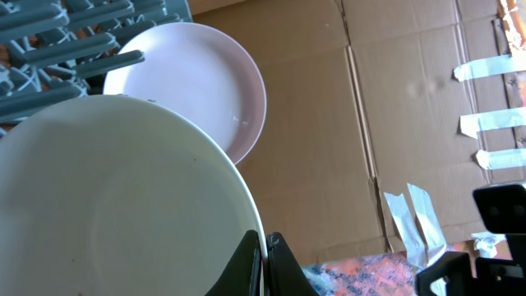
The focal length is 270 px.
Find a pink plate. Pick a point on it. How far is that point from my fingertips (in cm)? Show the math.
Where the fingertips would meet: pixel (261, 243), depth ≈ 9.5 cm
Pink plate: pixel (205, 82), depth ≈ 33.8 cm
Forward = object depth − fingertip depth = 33.8 − 9.5 = 24.3 cm
Right of the fingertips ≈ -7.2 cm
Down from the fingertips ≈ -11.8 cm
Straight-line distance = √(forward² + right² + down²) = √(24.3² + (-7.2)² + (-11.8)²) = 28.0 cm
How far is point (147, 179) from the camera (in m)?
0.126
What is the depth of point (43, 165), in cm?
11.5
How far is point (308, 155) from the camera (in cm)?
76.7
